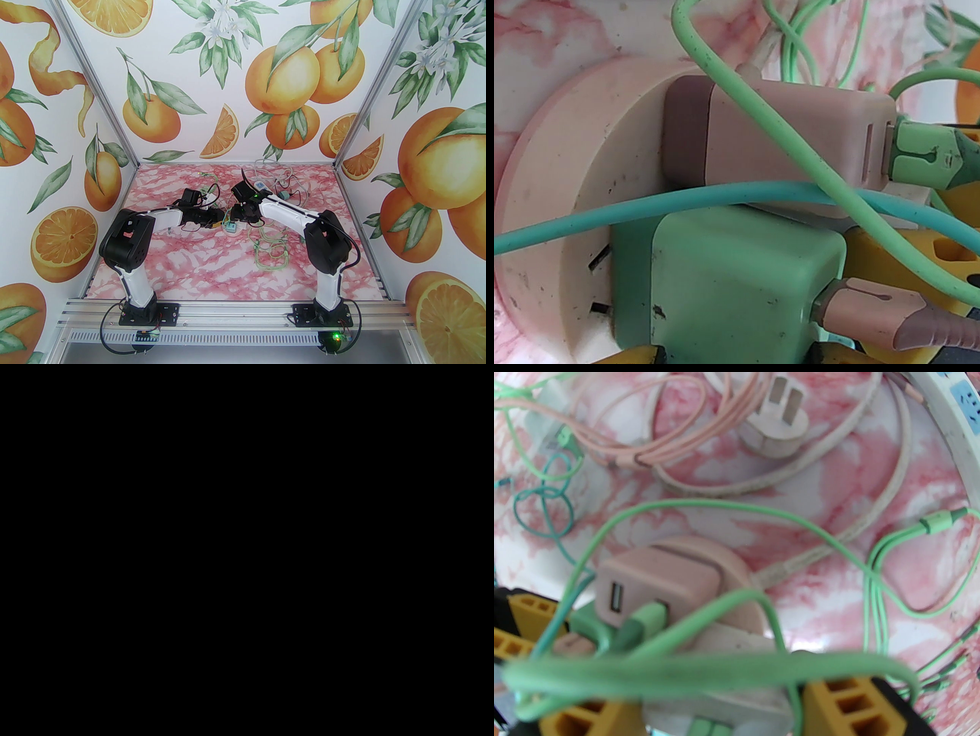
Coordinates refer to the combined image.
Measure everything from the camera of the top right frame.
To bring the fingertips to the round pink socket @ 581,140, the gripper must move 2.6 cm to the left, 3.8 cm up and 2.6 cm forward.
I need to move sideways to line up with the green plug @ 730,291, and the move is 0.5 cm to the right.
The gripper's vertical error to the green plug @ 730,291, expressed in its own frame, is 2.1 cm up.
